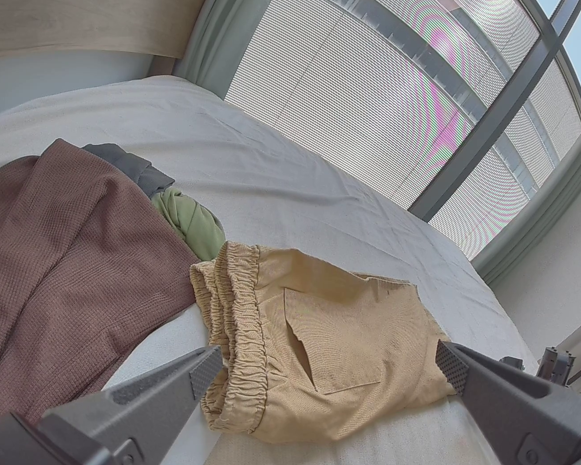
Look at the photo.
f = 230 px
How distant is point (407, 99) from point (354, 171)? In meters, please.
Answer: 0.503 meters
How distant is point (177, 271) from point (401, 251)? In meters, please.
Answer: 0.625 meters
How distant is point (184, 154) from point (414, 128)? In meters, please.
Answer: 1.214 meters
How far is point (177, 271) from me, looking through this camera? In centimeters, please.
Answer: 21.6 centimeters
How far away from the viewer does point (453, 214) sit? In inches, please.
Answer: 52.4 inches
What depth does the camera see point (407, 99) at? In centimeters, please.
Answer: 102.9 centimeters
